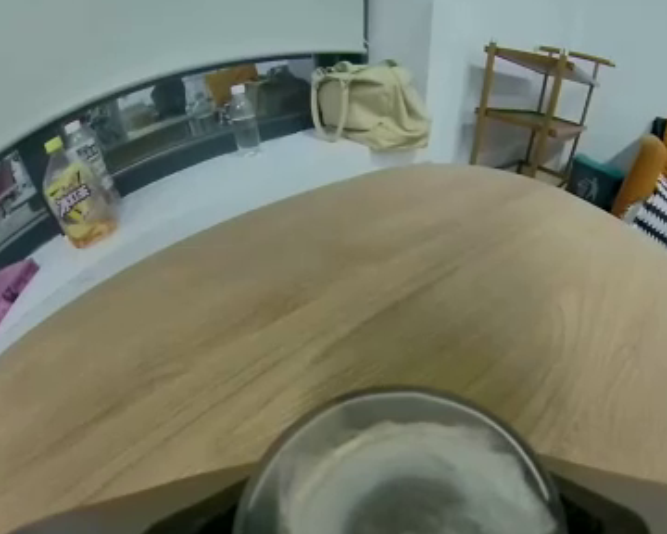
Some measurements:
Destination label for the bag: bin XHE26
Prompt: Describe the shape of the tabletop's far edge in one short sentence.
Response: The far edge of the tabletop is a smooth, rounded curve.

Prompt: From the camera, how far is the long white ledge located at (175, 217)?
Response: 514mm

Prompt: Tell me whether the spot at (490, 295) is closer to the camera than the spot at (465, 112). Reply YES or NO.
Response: YES

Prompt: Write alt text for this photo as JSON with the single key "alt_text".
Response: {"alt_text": "A table beside a white ledge holding plastic bottles and a beige bag, with a small shelf stand in the background."}

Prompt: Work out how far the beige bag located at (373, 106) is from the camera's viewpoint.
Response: 692mm

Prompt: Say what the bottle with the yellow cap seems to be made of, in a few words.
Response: Clear plastic

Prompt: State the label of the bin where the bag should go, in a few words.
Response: Bin XHE26

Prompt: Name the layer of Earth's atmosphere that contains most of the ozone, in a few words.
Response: The stratosphere

